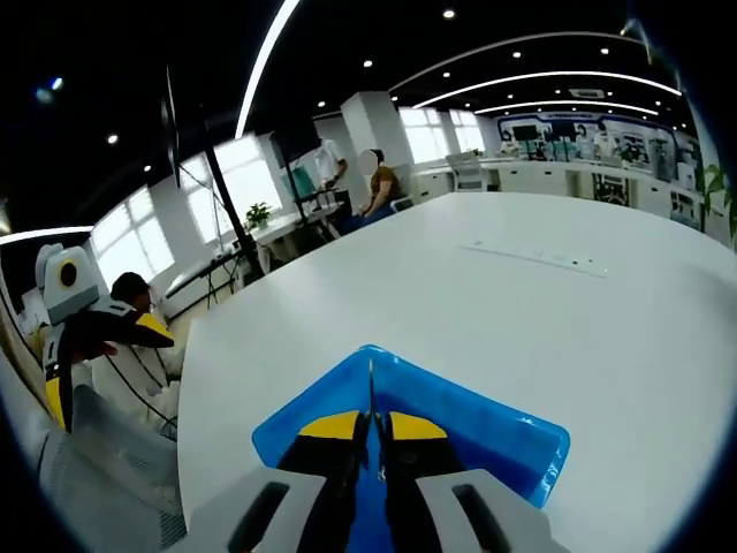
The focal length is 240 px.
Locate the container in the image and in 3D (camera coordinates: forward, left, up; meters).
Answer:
(542, 432), at (0.088, -0.090, -0.073)

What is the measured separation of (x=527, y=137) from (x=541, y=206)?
465.7cm

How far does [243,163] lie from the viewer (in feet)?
10.480

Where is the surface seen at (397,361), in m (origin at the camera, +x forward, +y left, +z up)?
(0.169, -0.019, -0.048)

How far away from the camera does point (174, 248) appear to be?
2.898 m

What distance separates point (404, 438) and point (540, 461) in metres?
0.091

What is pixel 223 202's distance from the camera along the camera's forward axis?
0.697 metres

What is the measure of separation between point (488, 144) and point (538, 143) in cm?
228.7

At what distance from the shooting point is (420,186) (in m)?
3.106

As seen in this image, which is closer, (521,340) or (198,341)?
(521,340)

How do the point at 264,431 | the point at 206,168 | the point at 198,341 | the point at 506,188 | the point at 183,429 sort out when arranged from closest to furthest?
the point at 264,431
the point at 183,429
the point at 198,341
the point at 506,188
the point at 206,168

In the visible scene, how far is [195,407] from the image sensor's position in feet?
0.802

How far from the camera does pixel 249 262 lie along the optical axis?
0.805 m

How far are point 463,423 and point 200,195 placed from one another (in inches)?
168.65

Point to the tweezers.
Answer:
(372, 398)

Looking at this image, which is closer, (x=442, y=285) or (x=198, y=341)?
(x=442, y=285)

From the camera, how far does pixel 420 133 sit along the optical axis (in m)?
4.354

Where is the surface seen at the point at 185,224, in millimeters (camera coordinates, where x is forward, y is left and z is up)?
(2923, 2960, 1116)

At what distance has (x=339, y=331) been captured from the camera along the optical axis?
0.322m
